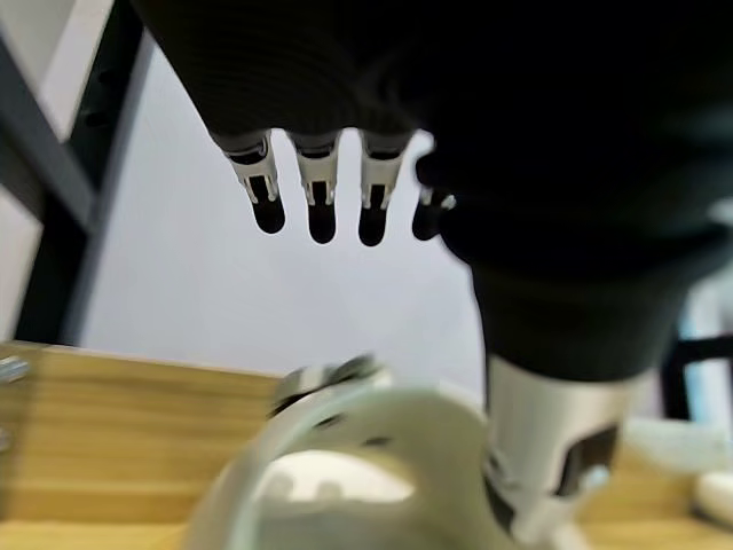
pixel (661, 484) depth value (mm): 236
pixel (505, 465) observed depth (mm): 88
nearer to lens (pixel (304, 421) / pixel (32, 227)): pixel (304, 421)
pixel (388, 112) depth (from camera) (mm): 68
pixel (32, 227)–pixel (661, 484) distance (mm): 393
